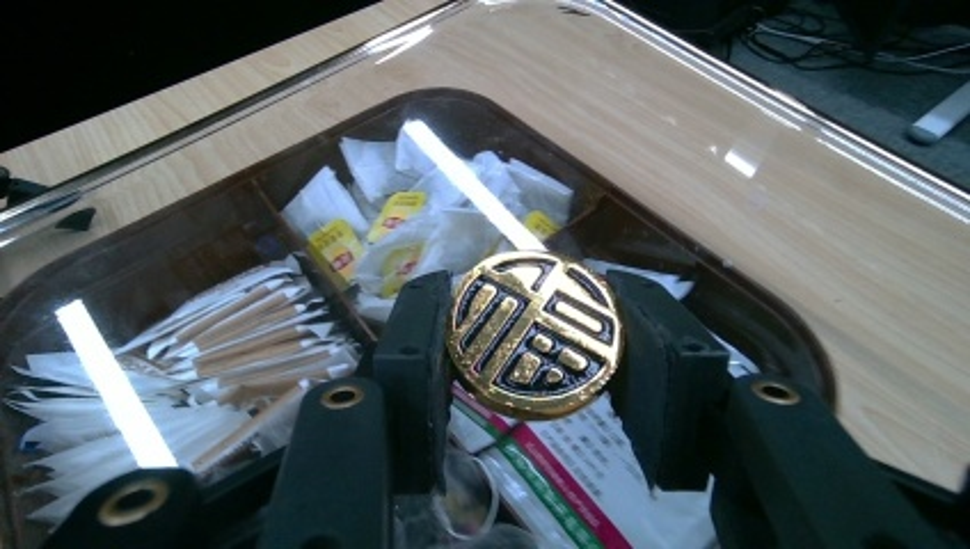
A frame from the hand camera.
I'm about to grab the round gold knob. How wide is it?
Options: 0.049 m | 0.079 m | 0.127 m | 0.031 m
0.031 m
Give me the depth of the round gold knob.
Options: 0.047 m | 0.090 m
0.090 m
